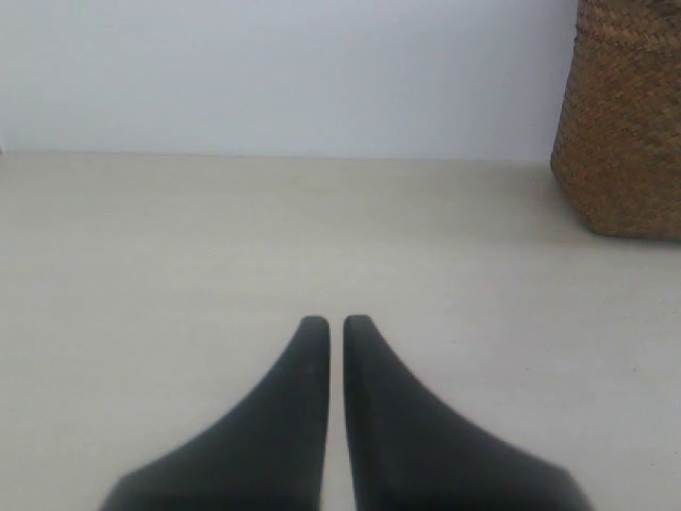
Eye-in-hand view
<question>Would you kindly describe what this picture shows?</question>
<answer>Two dark gripper fingers point over a bare, pale surface, with a brown woven basket partly in view at the upper right and a plain light wall behind.</answer>
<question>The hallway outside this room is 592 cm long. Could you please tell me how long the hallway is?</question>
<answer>592 cm</answer>
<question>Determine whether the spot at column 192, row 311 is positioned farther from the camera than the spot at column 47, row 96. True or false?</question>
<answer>False.</answer>
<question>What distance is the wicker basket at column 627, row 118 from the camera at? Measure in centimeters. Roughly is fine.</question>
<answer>45</answer>
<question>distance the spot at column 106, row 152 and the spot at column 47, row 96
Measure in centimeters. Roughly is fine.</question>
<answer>9</answer>
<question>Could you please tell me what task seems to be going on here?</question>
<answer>No clear task is visible</answer>
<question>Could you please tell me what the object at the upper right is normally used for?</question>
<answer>Storing or holding things</answer>
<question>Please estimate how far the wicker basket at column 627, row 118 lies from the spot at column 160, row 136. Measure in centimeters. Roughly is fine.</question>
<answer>53</answer>
